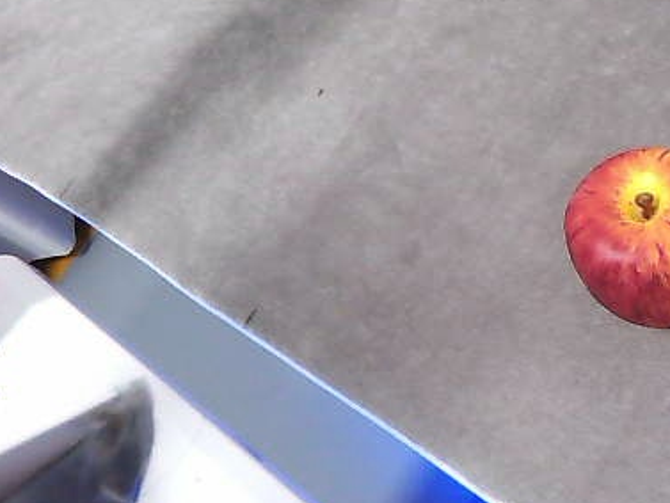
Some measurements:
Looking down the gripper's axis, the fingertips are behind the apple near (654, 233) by 176 mm.
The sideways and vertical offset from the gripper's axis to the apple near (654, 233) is 86 mm to the right and 32 mm down.
